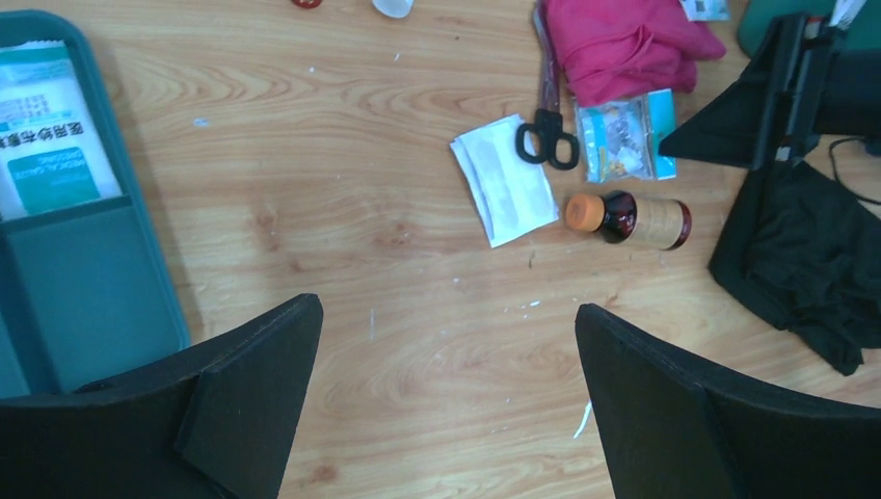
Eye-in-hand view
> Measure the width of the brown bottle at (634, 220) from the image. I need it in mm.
37
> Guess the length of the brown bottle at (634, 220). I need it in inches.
4.1
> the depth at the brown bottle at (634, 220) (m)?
0.349
